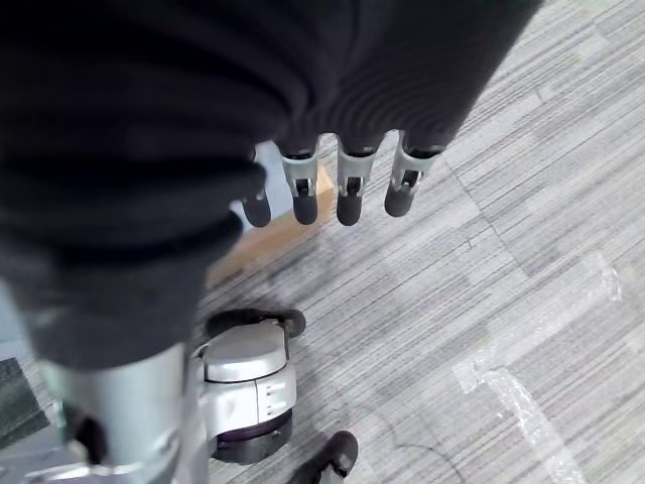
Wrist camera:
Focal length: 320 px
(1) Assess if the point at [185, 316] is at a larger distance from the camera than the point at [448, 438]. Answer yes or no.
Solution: No
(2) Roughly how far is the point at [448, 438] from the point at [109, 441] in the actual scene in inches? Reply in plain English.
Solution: Close to 24.1 inches.
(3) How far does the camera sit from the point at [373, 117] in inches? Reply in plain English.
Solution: The camera is 3.3 inches from the point at [373, 117].
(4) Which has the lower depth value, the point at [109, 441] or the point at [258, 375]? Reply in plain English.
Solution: The point at [109, 441] is closer to the camera.
